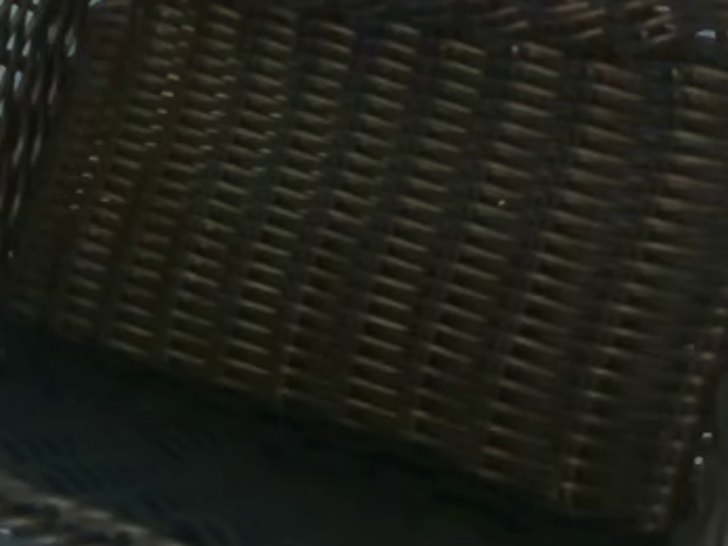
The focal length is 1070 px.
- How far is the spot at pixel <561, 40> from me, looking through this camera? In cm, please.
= 31.5
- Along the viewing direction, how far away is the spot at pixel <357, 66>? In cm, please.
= 33.6
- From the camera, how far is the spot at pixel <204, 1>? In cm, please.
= 35.6
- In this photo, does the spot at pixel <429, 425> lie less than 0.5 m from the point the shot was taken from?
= yes
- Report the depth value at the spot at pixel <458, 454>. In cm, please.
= 30.1
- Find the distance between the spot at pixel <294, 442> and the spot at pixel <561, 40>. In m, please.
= 0.137
